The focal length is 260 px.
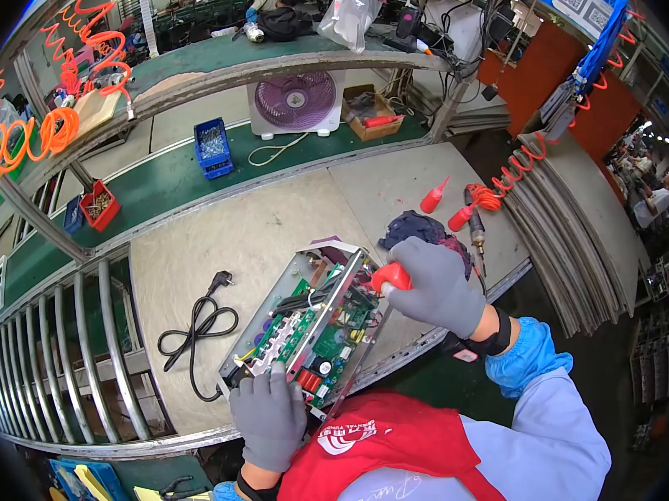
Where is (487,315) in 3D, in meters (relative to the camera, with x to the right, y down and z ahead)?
(0.191, 0.082, 0.273)

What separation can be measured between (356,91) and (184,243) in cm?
89.1

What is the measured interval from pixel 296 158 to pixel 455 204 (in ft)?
1.961

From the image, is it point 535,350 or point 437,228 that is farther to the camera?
point 437,228

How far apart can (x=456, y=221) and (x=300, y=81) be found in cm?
68.7

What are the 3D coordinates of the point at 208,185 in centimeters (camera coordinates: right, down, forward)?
(-42.3, -21.5, 77.0)

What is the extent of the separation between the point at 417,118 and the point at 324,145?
0.540 metres

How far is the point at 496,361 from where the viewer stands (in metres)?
0.281

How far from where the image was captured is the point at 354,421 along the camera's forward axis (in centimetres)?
30.4

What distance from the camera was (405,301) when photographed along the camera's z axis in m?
0.280

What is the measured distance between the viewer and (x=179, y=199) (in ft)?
2.392

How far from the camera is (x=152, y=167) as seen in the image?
77.7cm

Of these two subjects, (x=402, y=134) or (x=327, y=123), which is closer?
(x=327, y=123)

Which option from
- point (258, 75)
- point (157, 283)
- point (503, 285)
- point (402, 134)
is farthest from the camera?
point (402, 134)

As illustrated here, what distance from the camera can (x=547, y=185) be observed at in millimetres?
617

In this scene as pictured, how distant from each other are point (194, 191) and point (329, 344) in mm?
671

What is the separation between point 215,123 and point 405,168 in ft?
2.285

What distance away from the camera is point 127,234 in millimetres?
648

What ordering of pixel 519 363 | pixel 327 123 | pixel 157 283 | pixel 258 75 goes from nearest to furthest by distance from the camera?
pixel 519 363 < pixel 258 75 < pixel 157 283 < pixel 327 123

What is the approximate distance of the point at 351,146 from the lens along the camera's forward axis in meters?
0.917

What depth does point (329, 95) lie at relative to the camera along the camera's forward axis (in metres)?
0.756

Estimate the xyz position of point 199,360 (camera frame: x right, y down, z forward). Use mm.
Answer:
(-337, 275, 536)

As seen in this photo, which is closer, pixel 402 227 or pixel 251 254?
pixel 251 254
